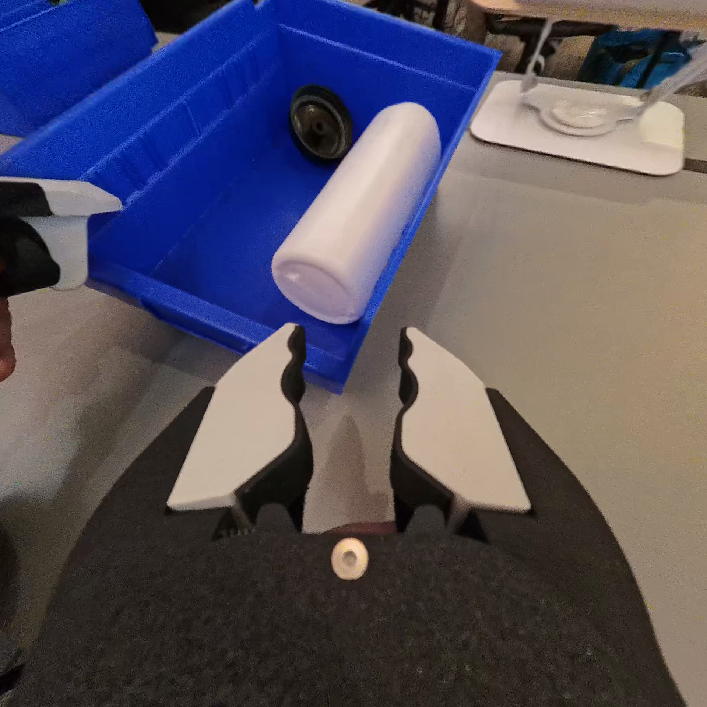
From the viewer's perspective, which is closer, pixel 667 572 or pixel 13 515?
pixel 667 572

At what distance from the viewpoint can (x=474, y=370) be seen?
220mm

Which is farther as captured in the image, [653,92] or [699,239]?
[653,92]

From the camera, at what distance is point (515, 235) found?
0.933ft

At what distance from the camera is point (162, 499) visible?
0.200 feet

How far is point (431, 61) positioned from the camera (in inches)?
10.11

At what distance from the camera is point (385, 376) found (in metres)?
0.22

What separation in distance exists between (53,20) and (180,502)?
68.8 cm

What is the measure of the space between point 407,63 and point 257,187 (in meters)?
0.17

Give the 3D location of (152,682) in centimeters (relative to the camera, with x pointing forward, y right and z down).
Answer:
(3.7, -2.5, 4.1)

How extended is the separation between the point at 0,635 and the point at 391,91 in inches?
18.81

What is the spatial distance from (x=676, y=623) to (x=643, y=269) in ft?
0.82

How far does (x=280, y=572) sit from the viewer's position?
4.7 centimetres

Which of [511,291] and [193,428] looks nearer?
[193,428]

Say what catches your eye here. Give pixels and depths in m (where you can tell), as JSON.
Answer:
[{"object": "flat white rounded base plate", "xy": [573, 141], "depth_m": 0.346}, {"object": "clear plastic stand", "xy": [581, 111]}]

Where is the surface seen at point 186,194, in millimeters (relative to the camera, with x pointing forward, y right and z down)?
(254, -143, -136)

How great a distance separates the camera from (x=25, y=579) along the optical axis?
0.560 ft

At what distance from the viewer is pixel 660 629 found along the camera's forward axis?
5.84 inches
